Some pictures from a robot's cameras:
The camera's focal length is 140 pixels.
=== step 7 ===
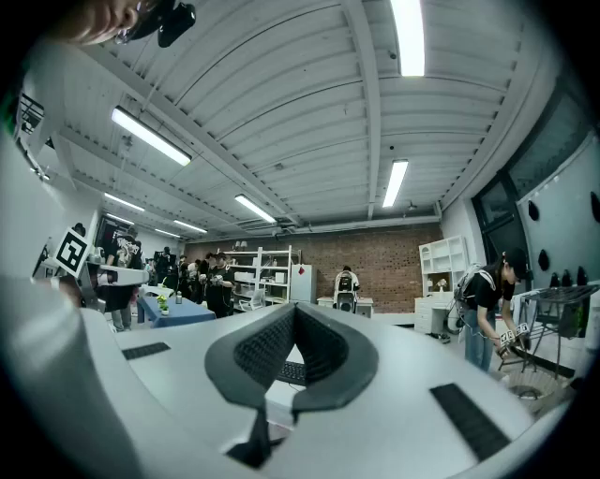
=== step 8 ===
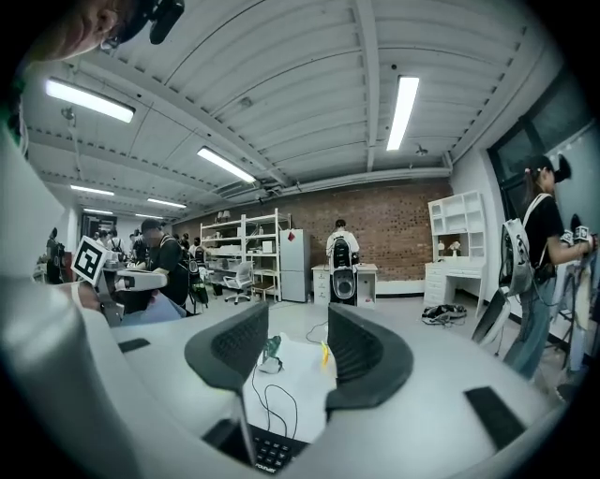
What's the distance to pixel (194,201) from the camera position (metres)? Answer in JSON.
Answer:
{"estimate_m": 4.29}
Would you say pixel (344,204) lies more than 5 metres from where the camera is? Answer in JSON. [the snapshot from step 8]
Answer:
{"estimate": false}
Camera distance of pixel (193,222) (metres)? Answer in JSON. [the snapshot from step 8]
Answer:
{"estimate_m": 5.26}
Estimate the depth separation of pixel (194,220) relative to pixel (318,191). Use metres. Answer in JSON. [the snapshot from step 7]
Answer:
{"estimate_m": 1.73}
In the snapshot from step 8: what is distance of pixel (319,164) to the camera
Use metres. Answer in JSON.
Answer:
{"estimate_m": 2.83}
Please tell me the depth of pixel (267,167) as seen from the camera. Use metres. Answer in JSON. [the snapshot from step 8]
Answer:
{"estimate_m": 2.64}
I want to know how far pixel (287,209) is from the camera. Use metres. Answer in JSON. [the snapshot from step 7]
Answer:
{"estimate_m": 3.43}
